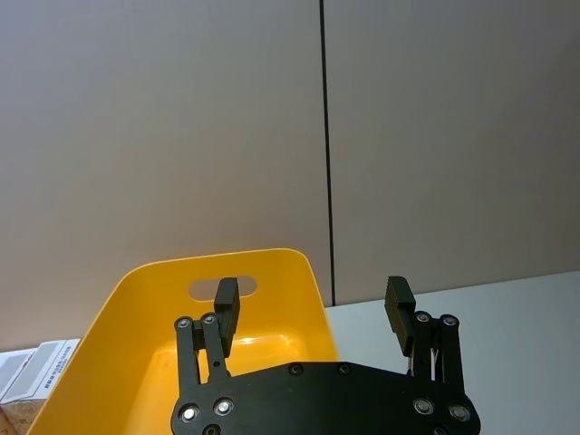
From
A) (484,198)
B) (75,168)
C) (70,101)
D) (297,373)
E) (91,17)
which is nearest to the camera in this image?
(297,373)

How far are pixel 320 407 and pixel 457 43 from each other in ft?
1.277

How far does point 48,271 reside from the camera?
424 millimetres

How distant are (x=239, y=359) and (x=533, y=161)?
0.429 m

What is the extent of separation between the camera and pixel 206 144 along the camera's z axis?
38.3cm

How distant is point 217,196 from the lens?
1.341 feet

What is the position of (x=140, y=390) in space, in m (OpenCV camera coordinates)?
(-0.160, 0.183, 0.374)

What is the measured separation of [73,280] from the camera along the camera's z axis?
0.433m

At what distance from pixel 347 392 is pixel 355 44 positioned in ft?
1.115

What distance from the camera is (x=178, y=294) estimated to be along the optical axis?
16.30 inches

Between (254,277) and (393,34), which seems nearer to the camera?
(393,34)

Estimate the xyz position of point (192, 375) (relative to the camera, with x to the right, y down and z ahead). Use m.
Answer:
(-0.035, 0.056, 0.127)

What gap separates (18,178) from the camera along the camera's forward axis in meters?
0.376

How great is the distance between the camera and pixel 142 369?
390mm

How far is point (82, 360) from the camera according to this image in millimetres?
285

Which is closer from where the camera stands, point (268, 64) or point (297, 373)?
point (297, 373)

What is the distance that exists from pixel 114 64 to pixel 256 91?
139 mm

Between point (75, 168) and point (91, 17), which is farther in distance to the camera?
point (75, 168)

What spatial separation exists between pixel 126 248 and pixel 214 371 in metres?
0.339

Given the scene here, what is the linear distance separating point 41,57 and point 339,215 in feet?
1.132

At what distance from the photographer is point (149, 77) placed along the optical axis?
0.349 metres

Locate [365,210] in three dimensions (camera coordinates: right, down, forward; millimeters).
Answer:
(91, -9, 438)

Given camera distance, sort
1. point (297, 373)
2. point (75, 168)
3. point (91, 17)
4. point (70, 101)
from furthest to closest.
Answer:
point (75, 168) → point (70, 101) → point (91, 17) → point (297, 373)
